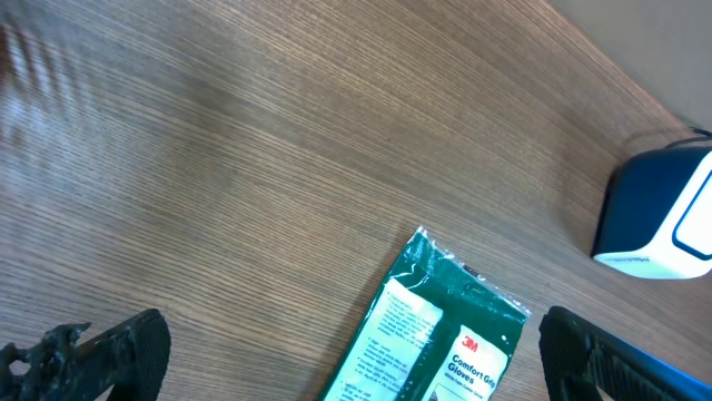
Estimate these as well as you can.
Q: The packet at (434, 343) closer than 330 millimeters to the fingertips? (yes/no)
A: Yes
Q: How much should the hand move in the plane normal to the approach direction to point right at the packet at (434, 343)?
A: Right by 60 millimeters, down by 145 millimeters
